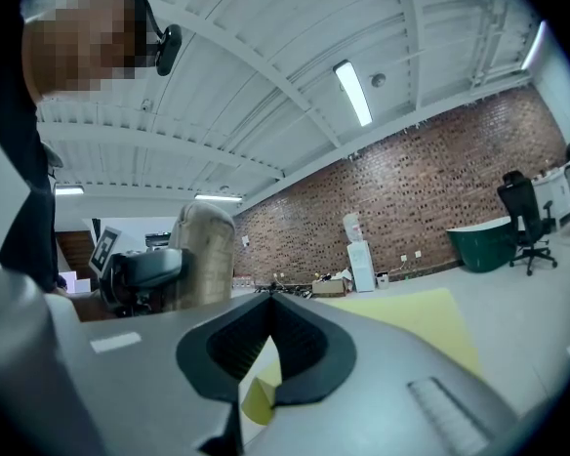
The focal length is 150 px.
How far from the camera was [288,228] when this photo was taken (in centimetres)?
352.7

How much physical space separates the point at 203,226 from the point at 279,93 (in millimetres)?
2088

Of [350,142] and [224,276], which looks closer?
[224,276]

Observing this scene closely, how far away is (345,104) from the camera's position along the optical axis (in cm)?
177.8

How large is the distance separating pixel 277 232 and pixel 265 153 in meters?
1.917

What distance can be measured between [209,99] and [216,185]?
230.6 centimetres

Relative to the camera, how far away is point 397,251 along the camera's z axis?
2202 mm

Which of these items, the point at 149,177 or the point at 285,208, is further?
the point at 285,208

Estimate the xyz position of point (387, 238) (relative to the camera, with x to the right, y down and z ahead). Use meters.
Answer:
(1.785, 0.199, 2.292)

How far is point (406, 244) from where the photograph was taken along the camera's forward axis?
2.108m

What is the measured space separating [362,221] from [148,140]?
3.557 m

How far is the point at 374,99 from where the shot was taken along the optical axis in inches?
65.86

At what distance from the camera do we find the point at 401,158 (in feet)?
6.601

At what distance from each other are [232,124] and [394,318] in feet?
8.160

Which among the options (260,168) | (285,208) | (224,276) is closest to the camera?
(224,276)

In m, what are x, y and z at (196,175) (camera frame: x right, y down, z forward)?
(-1.821, -1.088, 2.619)

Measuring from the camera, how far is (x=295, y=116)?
188.5cm

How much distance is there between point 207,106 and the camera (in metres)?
1.286

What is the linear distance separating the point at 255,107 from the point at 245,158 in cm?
111.8

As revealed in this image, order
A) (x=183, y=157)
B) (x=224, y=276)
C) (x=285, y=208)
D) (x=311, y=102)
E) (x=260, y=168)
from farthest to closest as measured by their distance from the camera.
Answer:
(x=285, y=208) → (x=260, y=168) → (x=183, y=157) → (x=311, y=102) → (x=224, y=276)

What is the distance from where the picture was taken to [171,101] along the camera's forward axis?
39.54 inches

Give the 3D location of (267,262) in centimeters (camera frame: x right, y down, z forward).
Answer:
(-46.6, 95.0, 399.7)

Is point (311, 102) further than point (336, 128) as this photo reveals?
No
